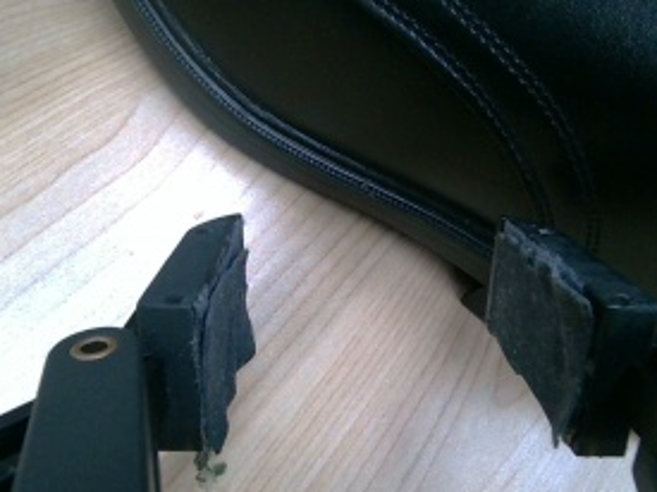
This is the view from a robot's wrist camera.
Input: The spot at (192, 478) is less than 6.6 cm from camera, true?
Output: no
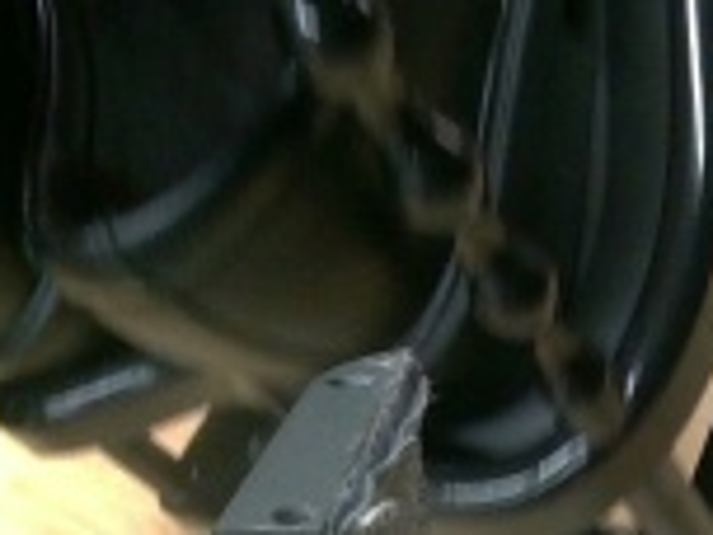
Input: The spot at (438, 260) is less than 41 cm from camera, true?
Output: yes
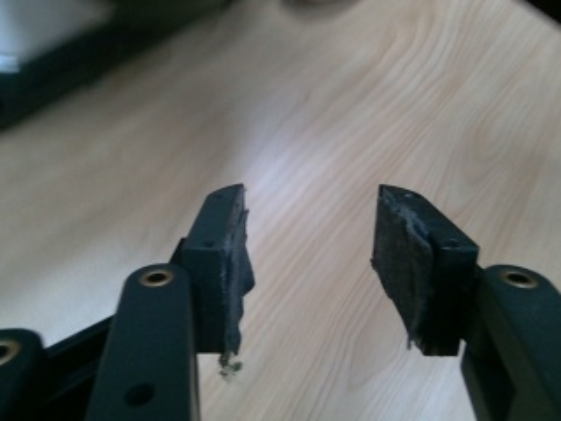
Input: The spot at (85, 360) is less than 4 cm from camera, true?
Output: no
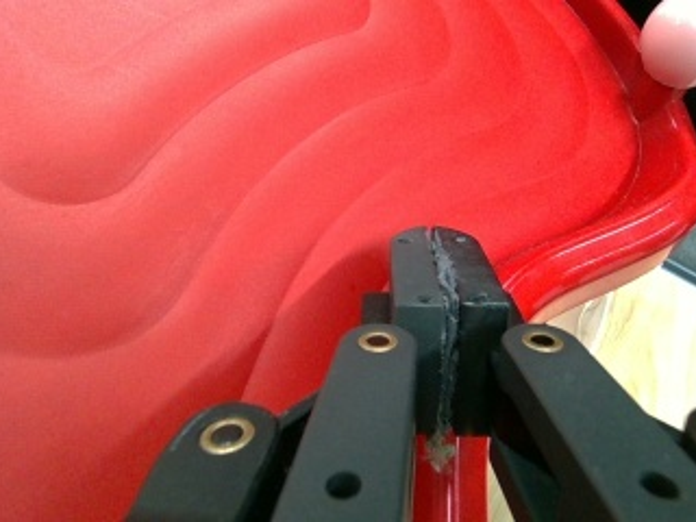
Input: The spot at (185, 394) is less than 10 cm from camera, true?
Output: no
